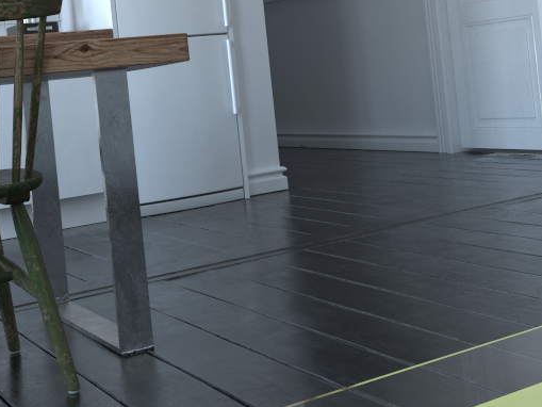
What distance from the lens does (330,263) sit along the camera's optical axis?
2973 mm

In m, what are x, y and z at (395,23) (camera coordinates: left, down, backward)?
(-0.81, -1.16, -6.00)

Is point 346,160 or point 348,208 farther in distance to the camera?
point 346,160

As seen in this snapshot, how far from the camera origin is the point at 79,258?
3.50 m

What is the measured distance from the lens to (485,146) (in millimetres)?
5590

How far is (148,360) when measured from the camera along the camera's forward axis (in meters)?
2.17

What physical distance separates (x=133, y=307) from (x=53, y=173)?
66 cm

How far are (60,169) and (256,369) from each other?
2361 millimetres

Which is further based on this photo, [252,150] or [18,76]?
[252,150]

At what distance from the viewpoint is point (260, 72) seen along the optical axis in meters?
4.72

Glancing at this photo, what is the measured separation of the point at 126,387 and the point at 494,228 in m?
1.68

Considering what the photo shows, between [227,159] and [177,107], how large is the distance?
14.6 inches

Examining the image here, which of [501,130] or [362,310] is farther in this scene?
[501,130]

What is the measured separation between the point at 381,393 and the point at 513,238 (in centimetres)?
478

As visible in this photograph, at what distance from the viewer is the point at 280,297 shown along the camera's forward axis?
2.61 m

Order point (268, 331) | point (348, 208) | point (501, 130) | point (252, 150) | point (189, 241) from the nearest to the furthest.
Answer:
1. point (268, 331)
2. point (189, 241)
3. point (348, 208)
4. point (252, 150)
5. point (501, 130)

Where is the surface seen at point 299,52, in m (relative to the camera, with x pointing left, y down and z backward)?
(-0.22, -1.13, -7.02)

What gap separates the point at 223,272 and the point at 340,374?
1116 millimetres

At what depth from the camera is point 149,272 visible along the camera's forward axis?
3.09 metres

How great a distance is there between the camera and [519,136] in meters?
5.34

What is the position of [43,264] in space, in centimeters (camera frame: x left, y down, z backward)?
(47, 12, -198)

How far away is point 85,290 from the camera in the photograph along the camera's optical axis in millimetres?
2917

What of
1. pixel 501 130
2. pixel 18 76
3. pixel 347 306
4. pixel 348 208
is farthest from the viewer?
pixel 501 130
